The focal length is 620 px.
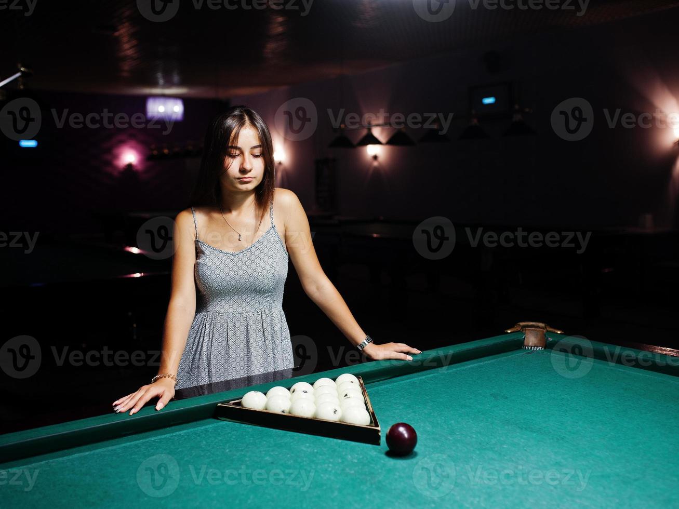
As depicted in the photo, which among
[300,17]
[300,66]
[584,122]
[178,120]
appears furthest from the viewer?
[178,120]

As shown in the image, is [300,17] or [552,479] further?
[300,17]

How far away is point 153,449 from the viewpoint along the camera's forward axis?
50.2 inches

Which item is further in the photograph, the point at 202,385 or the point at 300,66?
the point at 300,66

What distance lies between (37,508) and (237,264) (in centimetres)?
114

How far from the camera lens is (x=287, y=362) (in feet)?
7.32

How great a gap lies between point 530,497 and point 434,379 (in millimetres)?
666

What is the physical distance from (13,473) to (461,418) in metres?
0.94

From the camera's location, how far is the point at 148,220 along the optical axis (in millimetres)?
9009

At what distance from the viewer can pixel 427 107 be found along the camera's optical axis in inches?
373

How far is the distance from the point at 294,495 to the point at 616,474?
605 millimetres

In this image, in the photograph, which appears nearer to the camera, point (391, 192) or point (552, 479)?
point (552, 479)

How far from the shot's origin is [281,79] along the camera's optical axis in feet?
36.5

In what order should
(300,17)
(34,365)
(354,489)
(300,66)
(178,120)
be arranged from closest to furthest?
(354,489), (34,365), (300,17), (300,66), (178,120)

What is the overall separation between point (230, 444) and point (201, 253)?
90 cm

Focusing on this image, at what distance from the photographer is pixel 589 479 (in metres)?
1.14

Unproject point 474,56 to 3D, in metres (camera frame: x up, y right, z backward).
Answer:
(2.77, 1.89, -8.68)

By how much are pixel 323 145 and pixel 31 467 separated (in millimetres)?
10623

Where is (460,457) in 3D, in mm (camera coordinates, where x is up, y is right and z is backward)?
(-401, 238, -1225)

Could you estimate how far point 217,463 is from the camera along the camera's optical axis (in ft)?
3.94

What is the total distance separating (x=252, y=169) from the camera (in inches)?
75.6

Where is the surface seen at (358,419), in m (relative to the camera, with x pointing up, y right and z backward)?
(-0.35, 0.04, -1.32)

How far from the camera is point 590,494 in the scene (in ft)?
3.57
